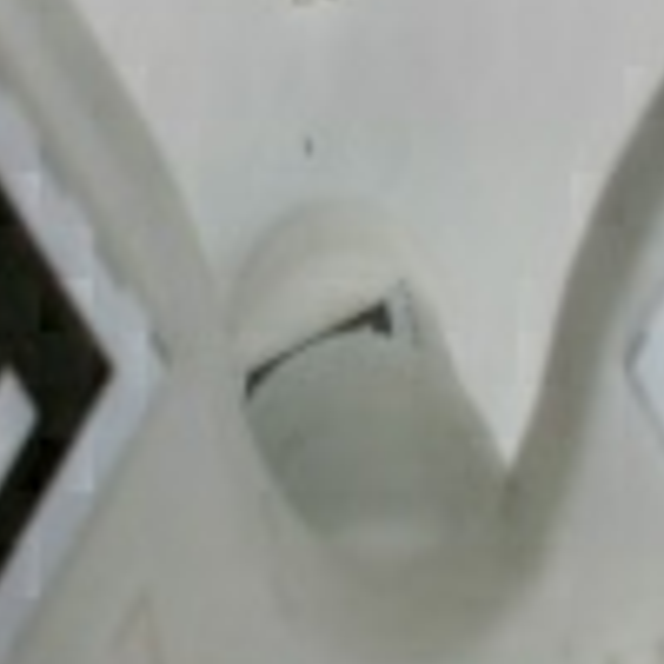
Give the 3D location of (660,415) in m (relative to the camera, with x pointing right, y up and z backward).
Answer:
(0.018, -0.003, -0.057)

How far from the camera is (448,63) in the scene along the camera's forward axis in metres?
0.17

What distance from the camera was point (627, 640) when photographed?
0.06 m

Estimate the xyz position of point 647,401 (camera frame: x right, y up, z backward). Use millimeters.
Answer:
(17, -2, -57)

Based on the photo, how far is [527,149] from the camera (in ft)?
0.58

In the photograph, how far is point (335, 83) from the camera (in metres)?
0.17

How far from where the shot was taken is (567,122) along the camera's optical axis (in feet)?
0.58

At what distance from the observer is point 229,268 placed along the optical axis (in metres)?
0.18

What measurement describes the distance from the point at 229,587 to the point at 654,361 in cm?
2.4

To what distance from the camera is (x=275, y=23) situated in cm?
17.2

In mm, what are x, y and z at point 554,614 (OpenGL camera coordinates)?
(13, -9, -59)

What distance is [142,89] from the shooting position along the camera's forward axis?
0.568 ft

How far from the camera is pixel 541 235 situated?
0.18 meters
